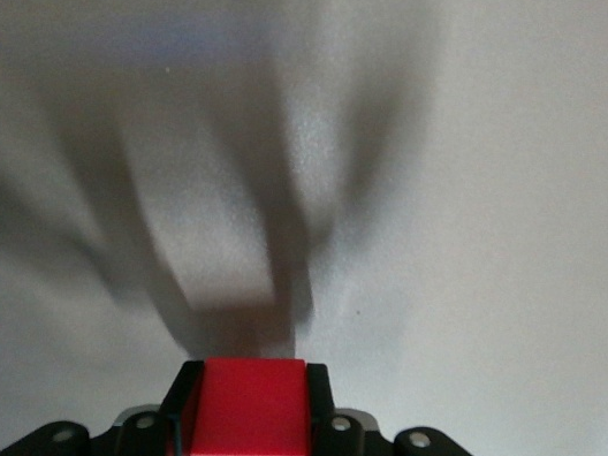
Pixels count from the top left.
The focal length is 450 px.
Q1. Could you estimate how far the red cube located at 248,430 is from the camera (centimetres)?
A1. The depth is 13.2 centimetres.

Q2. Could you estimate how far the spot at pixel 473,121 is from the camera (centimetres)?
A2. The depth is 12.2 centimetres.

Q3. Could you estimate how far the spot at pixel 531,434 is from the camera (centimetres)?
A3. The depth is 24.4 centimetres.

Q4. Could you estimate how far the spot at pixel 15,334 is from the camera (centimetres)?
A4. The depth is 15.2 centimetres.

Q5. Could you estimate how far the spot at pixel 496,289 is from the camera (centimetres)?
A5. The depth is 16.8 centimetres.

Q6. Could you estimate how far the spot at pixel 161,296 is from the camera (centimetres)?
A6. The depth is 14.9 centimetres.

